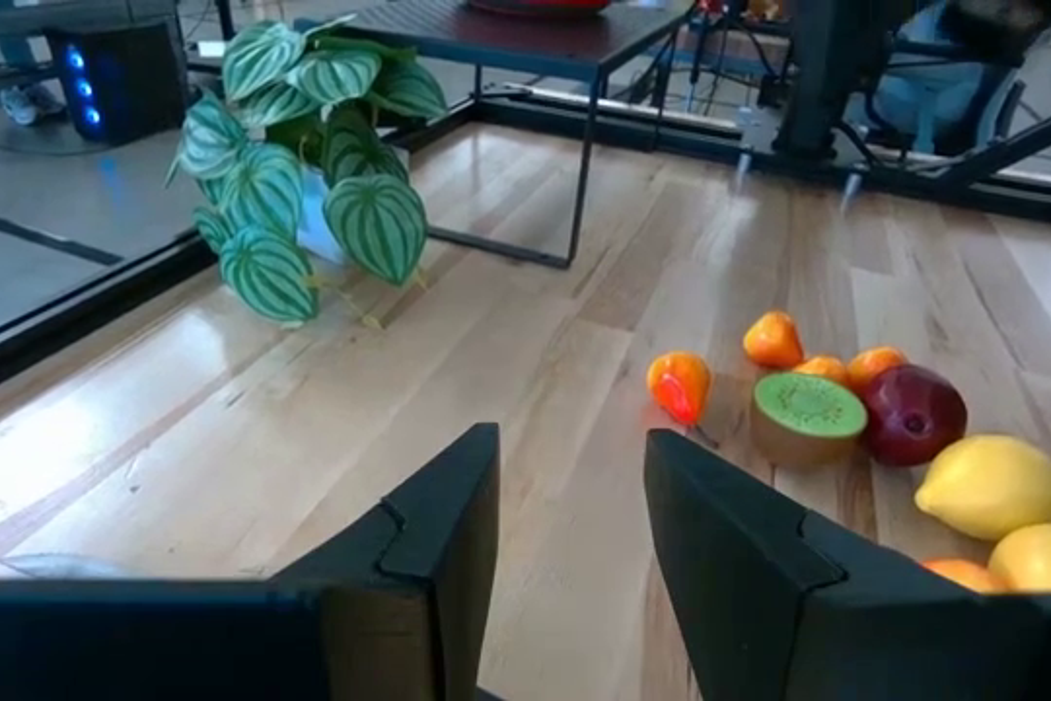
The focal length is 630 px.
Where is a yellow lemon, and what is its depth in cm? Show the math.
Position in the image: (991, 487)
Edges: (970, 534), (1020, 441)
Apparent size = sqrt((1020 - 970)^2 + (534 - 441)^2) = 106 px
True size: about 4.6 cm
Depth = focal length * true size / apparent size = 630 * 4.6 / 106 = 27.3 cm
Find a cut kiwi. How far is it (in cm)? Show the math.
Position in the image: (810, 417)
Edges: (752, 419), (865, 419)
Apparent size = 865 - 752 = 113 px
True size: about 4.9 cm
Depth = focal length * true size / apparent size = 630 * 4.9 / 113 = 27.3 cm
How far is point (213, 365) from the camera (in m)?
0.334
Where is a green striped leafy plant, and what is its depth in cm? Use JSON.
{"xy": [316, 80], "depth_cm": 35.6}
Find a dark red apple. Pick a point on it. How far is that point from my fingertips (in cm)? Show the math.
Where the fingertips would meet: pixel (576, 466), depth: about 11.0 cm
Dark red apple: pixel (913, 402), depth: about 28.6 cm
Forward = object depth - fingertip depth = 28.6 - 11.0 = 17.6 cm
Right of the fingertips: about 17.1 cm
Down from the fingertips: about 0.2 cm
Straight-line distance = sqrt(forward^2 + right^2 + down^2) = sqrt(17.6^2 + 17.1^2 + 0.2^2) = 24.5 cm
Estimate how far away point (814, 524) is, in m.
0.071
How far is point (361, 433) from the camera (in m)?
0.300
